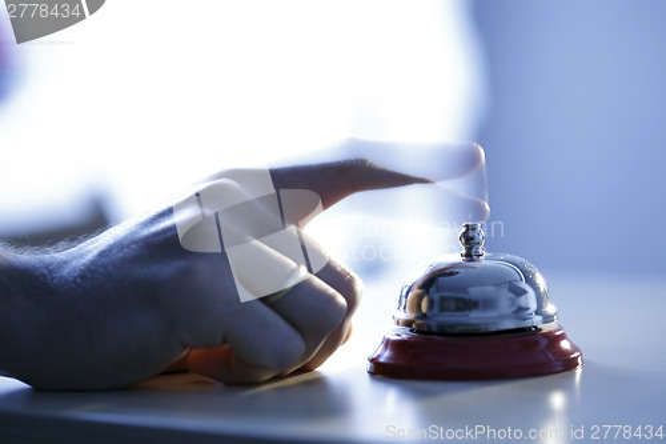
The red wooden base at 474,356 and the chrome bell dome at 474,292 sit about 28 mm from each other.
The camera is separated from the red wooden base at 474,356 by 449 mm.
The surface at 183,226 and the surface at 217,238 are 17 mm apart.
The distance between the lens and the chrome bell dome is 464 mm.
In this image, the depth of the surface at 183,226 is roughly 461 mm.
